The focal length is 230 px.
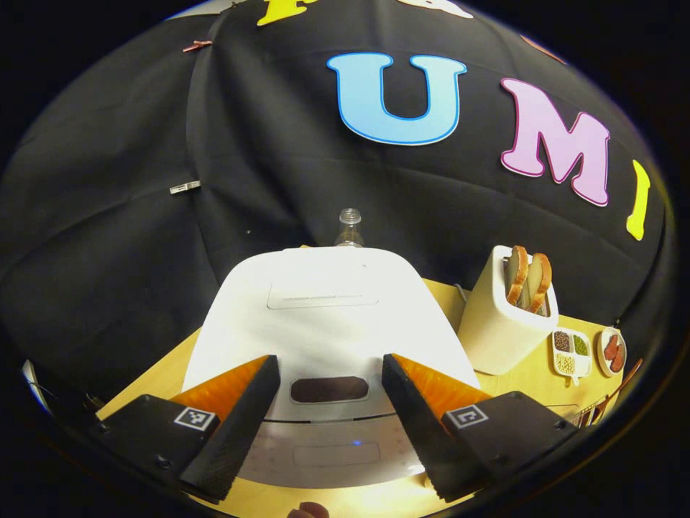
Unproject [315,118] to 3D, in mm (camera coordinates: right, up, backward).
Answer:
(-66, 404, -476)

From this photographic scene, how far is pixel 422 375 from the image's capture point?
0.377 ft

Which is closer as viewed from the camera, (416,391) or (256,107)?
(416,391)

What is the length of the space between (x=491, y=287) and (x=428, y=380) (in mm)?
247

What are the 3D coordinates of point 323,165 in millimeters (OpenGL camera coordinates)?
(-52, 275, -546)

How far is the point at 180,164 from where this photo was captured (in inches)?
21.99

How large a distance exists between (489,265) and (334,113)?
20.11 inches

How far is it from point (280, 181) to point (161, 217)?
42.4 cm

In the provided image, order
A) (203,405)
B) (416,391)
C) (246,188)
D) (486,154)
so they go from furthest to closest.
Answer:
(246,188) > (486,154) > (416,391) > (203,405)

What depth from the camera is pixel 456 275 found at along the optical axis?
1.937ft

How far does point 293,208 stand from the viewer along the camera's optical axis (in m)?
0.652

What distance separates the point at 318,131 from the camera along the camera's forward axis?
49.5 centimetres

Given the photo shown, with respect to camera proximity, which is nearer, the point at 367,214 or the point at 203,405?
the point at 203,405

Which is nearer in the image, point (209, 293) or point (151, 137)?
point (151, 137)

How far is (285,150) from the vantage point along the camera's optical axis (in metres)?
0.547

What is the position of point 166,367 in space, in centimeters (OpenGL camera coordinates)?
(-33.0, -23.5, -28.7)

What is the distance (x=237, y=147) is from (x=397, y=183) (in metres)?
0.498

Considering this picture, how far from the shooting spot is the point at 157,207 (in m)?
0.535

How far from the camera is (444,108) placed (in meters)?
0.366

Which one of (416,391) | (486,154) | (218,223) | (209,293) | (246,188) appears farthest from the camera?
(209,293)

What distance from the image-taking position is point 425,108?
1.254 ft

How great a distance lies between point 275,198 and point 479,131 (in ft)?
1.949

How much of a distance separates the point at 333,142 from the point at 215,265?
0.669 m
